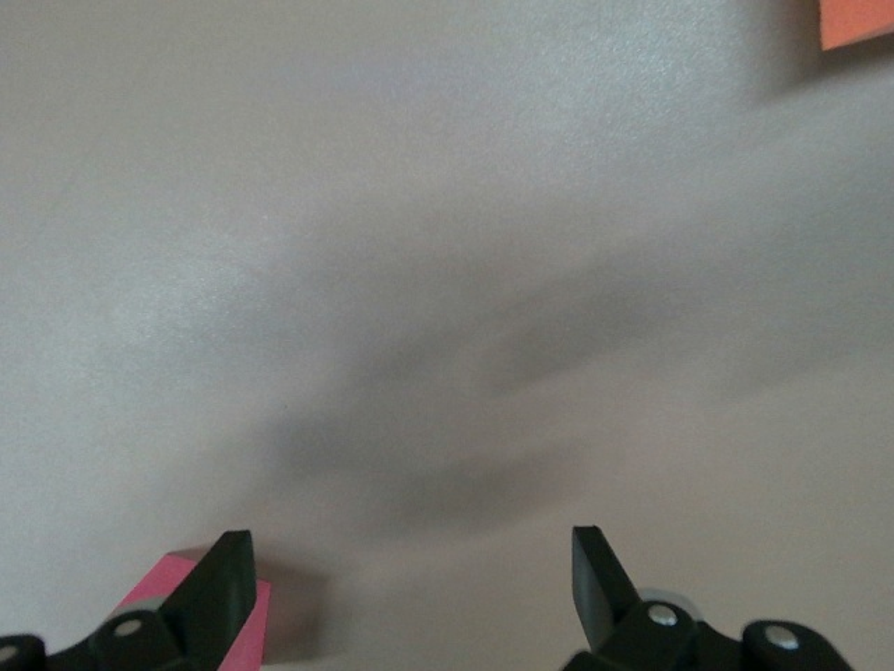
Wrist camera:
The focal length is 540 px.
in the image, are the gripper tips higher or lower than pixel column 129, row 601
The gripper tips are higher in the image.

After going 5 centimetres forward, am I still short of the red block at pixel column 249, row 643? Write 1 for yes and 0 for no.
1

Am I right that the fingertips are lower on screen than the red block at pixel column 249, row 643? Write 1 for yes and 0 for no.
0.

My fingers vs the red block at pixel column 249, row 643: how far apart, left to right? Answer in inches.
3.5 inches left, more or less.

